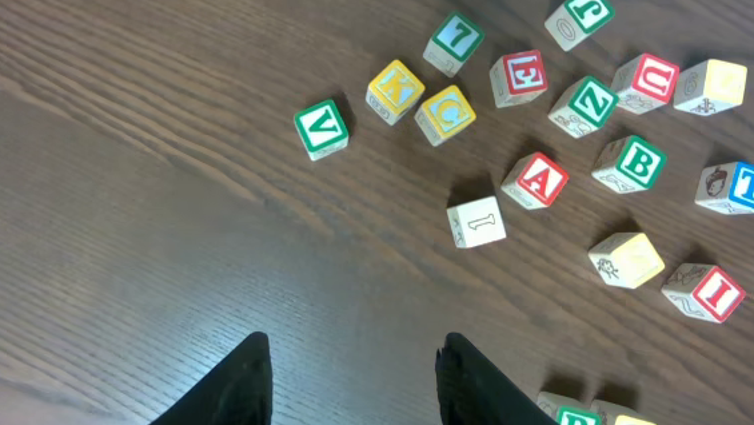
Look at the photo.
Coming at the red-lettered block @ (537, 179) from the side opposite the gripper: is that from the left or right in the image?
right
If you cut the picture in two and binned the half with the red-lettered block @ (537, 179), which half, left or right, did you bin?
right
